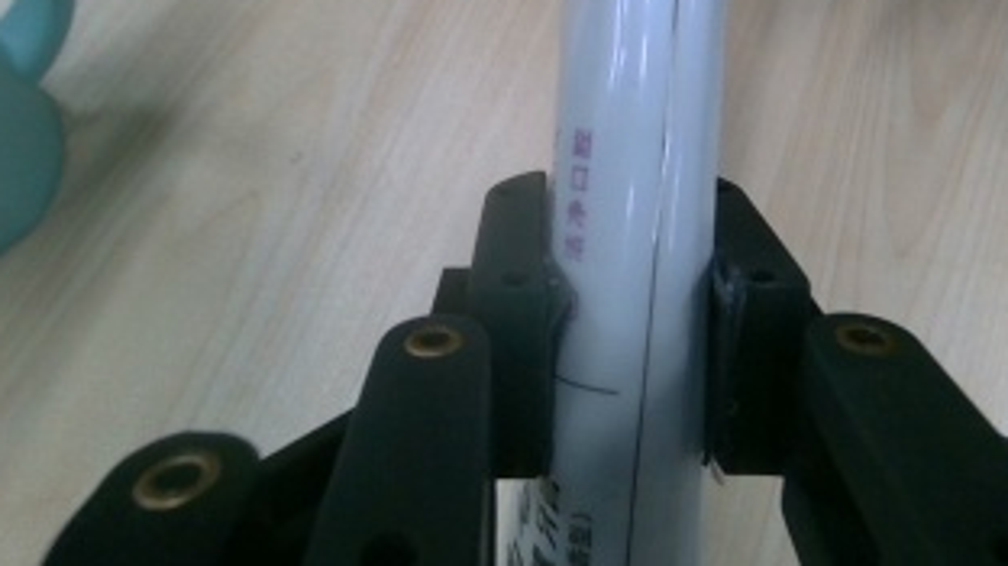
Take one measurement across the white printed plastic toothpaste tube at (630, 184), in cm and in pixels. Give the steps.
True size ≈ 1.9 cm
Edges: (554, 179), (711, 190)
Size in the image = √((711 - 554)² + (190 - 179)²) = 157 px
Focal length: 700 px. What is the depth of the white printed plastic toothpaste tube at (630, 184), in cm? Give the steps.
Distance from the camera = focal length · true size / size in the image = 700 · 1.9 / 157 = 8.5 cm
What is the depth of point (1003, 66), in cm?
21.2
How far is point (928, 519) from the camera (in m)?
0.050
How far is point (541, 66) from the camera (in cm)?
20.5
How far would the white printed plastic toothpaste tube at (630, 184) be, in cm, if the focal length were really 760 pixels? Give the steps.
Distance from the camera = focal length · true size / size in the image = 760 · 1.9 / 157 = 9.2 cm
